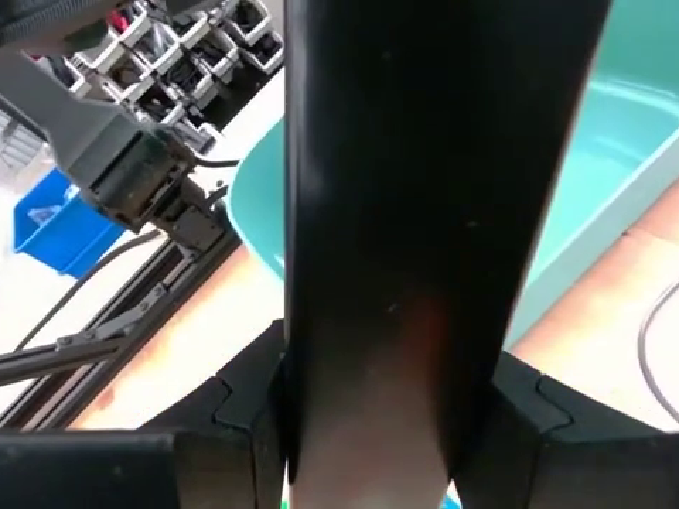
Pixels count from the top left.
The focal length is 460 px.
distance from the surface at (371, 403) to the surface at (142, 262) is roughly 49 cm
distance from the surface at (20, 214) to the surface at (156, 37) is roughly 104 cm
distance from the surface at (246, 77) to the surface at (211, 318) is roughly 190 cm
The estimated depth of the surface at (20, 214) from the camera is 203 cm.
In this image, the depth of the surface at (211, 318) is roughly 42 cm.
